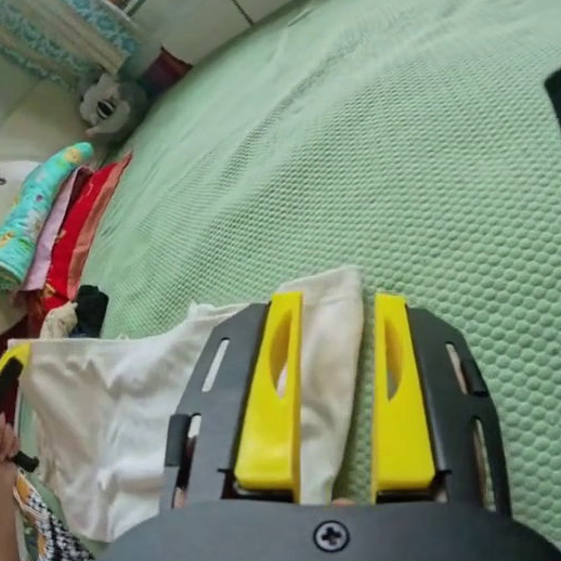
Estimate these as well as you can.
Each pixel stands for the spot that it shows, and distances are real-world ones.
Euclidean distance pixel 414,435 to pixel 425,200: 17.0 cm
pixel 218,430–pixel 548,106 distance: 28.4 cm
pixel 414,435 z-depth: 6.1 cm
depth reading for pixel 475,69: 20.7 cm
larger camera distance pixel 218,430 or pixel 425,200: pixel 425,200
